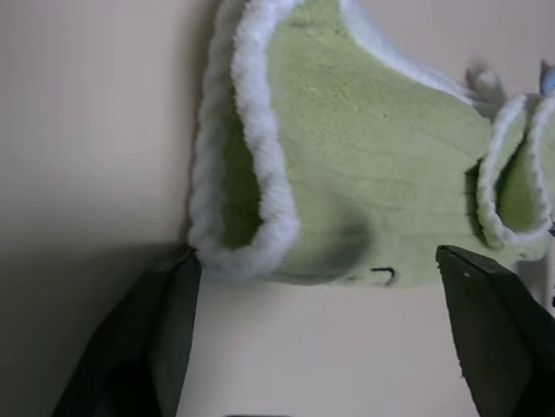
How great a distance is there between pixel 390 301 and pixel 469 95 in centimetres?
14.8

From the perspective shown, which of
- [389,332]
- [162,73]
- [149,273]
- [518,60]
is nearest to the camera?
[149,273]

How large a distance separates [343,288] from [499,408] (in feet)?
0.363

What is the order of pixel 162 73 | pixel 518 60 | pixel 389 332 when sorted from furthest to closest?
pixel 518 60
pixel 389 332
pixel 162 73

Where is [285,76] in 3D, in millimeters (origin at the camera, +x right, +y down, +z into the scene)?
(2, -42, 136)

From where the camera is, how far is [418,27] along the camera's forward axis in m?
0.245

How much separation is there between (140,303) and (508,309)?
2.94 inches

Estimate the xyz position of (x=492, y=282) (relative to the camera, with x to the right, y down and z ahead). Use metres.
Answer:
(0.047, 0.016, 0.095)

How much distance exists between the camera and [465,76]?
0.299m

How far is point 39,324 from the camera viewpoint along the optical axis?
0.341ft

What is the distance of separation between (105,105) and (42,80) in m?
0.016

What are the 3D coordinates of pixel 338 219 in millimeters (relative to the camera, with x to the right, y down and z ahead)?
(21, 4, 148)

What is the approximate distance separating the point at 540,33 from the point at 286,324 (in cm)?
45.9

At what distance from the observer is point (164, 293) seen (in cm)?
9.1

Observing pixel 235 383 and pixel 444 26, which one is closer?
pixel 235 383

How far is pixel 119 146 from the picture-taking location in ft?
0.386

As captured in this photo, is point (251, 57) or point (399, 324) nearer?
point (251, 57)

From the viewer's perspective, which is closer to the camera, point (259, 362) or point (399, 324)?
point (259, 362)

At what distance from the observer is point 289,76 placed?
137mm

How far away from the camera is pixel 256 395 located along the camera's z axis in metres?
0.157

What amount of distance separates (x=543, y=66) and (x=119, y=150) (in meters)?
0.504

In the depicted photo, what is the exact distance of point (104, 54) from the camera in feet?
0.374

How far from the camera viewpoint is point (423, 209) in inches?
8.35
